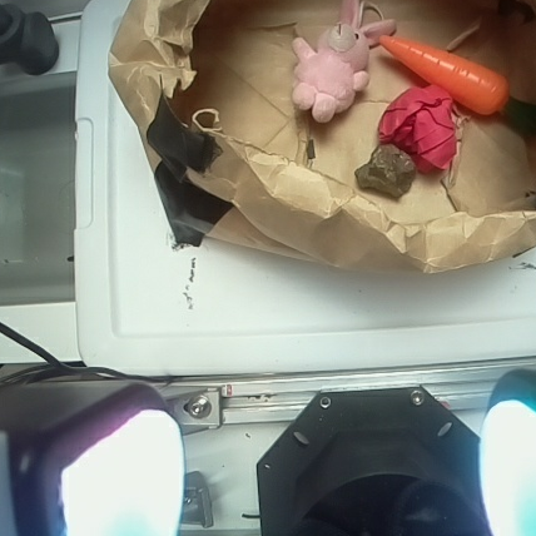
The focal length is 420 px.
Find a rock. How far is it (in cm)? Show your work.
Location: (386, 172)
Edges: (372, 191), (405, 154)
Span in pixels = sqrt((405 - 372)^2 + (191 - 154)^2) = 50 px
Physical span ≈ 3.4 cm
Distance from the camera = focal length * physical span / span in pixels = 420 * 3.4 / 50 = 28.6 cm
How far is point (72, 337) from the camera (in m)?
0.292
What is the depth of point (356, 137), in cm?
29.6
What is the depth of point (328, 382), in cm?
28.2
